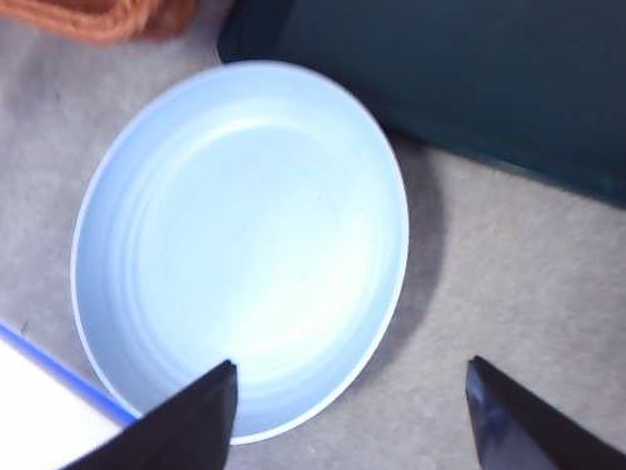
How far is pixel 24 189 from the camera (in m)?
0.400

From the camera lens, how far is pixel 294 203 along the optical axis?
31.1 centimetres

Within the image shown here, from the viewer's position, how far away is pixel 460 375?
25.6cm

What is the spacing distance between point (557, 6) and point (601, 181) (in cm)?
9.2

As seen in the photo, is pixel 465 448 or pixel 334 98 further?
pixel 334 98

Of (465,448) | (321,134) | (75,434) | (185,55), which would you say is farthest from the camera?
(185,55)

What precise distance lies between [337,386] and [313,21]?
20.6cm

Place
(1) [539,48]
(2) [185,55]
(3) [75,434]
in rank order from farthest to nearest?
(2) [185,55]
(3) [75,434]
(1) [539,48]

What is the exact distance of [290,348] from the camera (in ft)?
0.964

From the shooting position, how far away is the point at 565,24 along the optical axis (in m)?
0.265

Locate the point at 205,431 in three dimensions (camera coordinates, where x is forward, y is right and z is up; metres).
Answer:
(0.101, -0.019, -0.035)

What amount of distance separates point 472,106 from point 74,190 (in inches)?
10.21

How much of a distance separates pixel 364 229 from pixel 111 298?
0.161 metres

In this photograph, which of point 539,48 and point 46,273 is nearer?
point 539,48

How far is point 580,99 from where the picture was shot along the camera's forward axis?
25.5 centimetres

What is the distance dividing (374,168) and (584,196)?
0.102 m

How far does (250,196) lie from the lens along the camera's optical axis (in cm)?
32.4

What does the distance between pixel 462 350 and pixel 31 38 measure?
380 millimetres

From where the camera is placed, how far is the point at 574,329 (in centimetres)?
23.9

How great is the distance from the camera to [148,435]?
89 mm

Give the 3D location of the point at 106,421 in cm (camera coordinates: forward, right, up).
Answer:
(33.2, -11.8, -10.7)

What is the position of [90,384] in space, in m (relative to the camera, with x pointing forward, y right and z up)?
(0.342, -0.130, -0.088)
